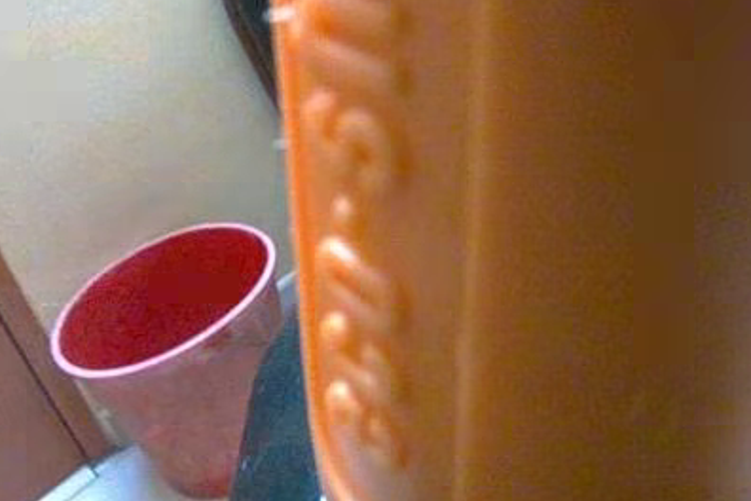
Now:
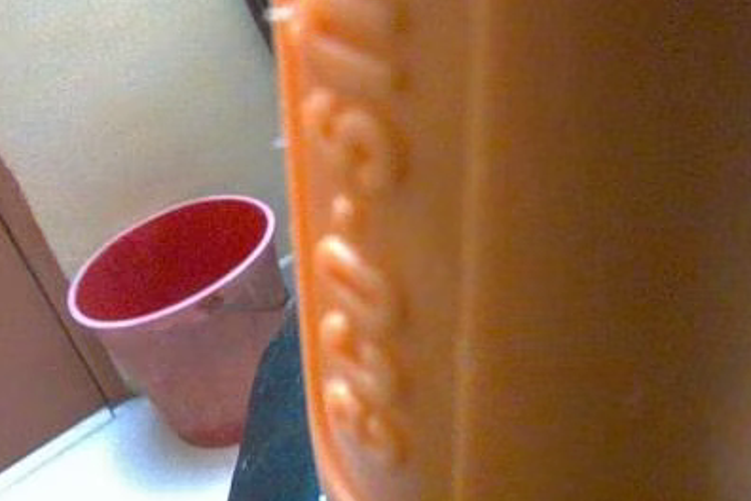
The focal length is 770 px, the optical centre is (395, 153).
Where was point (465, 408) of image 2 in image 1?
moved
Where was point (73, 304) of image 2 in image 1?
[57, 353]
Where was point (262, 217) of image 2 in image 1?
[262, 247]
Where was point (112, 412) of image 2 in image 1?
[95, 471]
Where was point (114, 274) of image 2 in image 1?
[100, 317]
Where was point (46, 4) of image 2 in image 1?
[16, 21]
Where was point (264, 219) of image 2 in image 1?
[265, 249]
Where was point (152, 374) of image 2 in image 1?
[146, 425]
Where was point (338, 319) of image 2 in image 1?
on the gripper
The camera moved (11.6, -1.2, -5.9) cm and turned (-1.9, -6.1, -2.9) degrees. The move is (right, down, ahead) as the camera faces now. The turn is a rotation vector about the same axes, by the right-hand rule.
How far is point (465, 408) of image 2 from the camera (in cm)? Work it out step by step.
In image 1: it moved, so can't triangulate
Estimated depth ≈ 6.2 cm
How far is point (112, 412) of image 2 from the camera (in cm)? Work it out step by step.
In image 1: (95, 471)
Lens distortion: small
With the camera's turn undone = (95, 471) rotated by (1.9, 6.1, 2.9) degrees = (175, 418)
Shift in x = 175 − 112 = 63 px
Pixels from centre = 175 − 395 = -220 px
Depth = (focal length × move right − pixels from centre × move ahead) ÷ shift = (770 × 11.6 − (-220) × (-5.9)) ÷ 63 = (8932 − 1298) ÷ 63 = 7634 ÷ 63 = 121.2 cm
